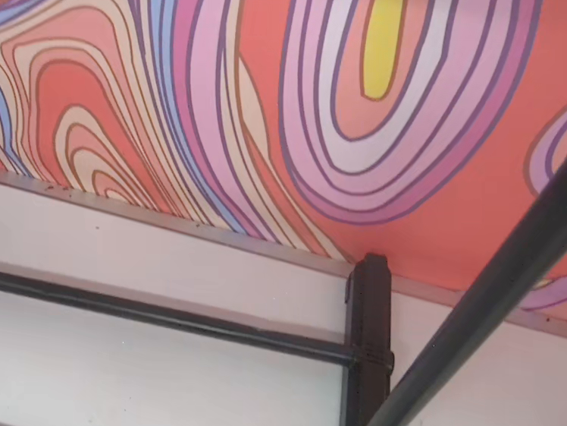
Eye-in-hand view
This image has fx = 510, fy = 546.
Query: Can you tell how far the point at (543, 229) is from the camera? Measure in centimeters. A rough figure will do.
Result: About 24 centimeters.
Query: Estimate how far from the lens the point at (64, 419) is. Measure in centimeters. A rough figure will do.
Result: About 42 centimeters.
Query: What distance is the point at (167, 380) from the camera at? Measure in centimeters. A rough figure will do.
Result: About 46 centimeters.
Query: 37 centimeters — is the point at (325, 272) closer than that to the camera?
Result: No.
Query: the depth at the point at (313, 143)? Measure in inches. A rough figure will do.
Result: About 21 inches.
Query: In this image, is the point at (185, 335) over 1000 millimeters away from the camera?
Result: No.
